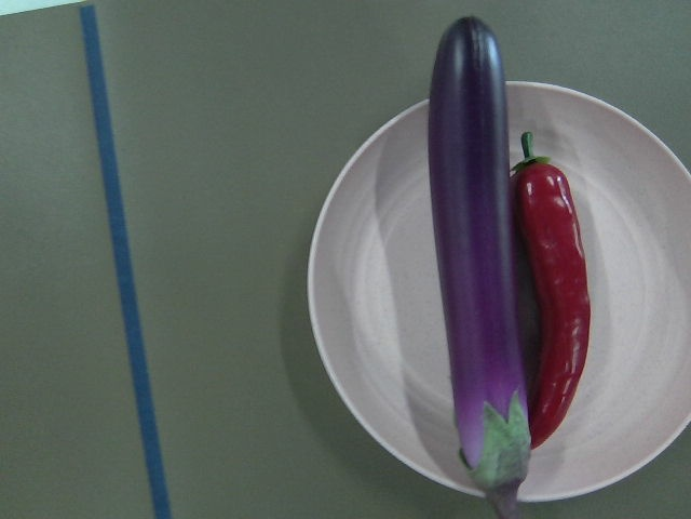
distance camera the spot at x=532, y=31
about 294 millimeters
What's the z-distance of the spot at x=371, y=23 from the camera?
about 300 millimeters
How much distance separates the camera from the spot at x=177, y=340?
about 290 millimeters
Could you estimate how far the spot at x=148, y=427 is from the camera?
about 289 millimeters
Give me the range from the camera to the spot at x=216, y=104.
about 297 millimeters
